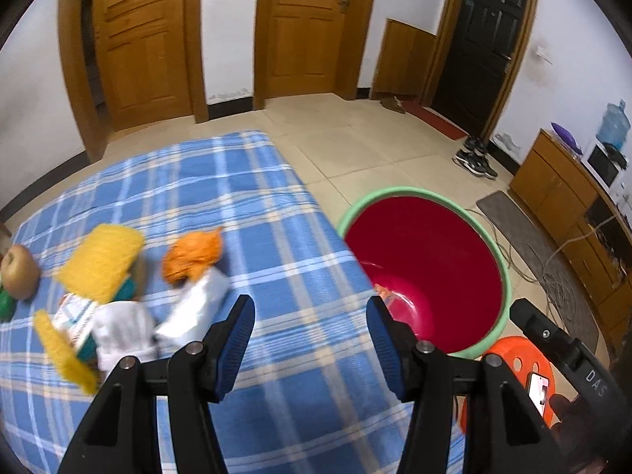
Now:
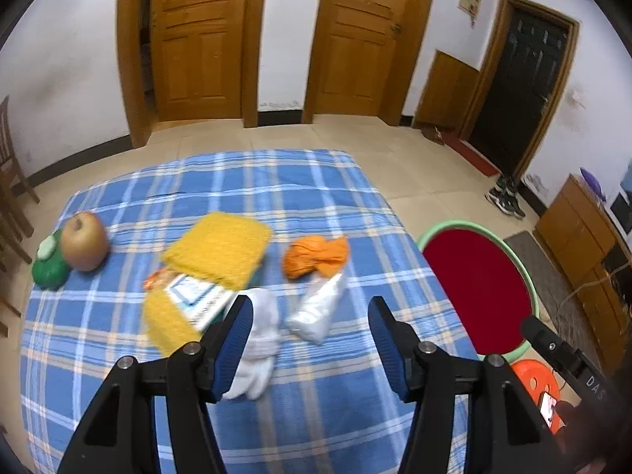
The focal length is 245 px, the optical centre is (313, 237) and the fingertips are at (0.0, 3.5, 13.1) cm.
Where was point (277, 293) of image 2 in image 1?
[158, 302]
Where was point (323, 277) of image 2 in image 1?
[192, 281]
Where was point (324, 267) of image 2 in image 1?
[194, 268]
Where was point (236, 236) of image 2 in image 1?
[106, 248]
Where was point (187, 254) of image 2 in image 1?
[69, 273]
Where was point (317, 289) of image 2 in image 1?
[184, 296]
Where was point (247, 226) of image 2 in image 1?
[118, 236]
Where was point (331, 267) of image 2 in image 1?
[199, 269]
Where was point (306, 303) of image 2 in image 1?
[173, 312]
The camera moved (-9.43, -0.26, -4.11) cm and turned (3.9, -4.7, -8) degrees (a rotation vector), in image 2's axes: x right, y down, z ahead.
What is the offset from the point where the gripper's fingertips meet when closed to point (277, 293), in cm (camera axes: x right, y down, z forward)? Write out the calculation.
Match in image 1: (158, 302)
Lens distortion: too large to triangulate
Estimated depth ~ 23.1 cm
Right of the camera ~ -3.5 cm
Down from the camera ~ 5.4 cm
Offset = (right, down, depth) - fingertips = (-3.5, 5.4, 23.1) - (0.0, 3.5, 13.1) = (-3.5, 1.9, 10.0) cm
Between the fingers? no
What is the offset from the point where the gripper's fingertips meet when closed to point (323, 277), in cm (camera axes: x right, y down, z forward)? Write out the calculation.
Match in image 1: (192, 281)
Lens distortion: too large to triangulate
Estimated depth ~ 22.0 cm
Right of the camera = (x - centre x) * depth / focal length = (323 - 313) * 22.0 / 245 = 0.9 cm
Down from the camera = (y - centre y) * depth / focal length = (277 - 237) * 22.0 / 245 = 3.6 cm
Offset = (right, down, depth) - fingertips = (0.9, 3.6, 22.0) - (0.0, 3.5, 13.1) = (0.9, 0.1, 8.9) cm
Between the fingers? no
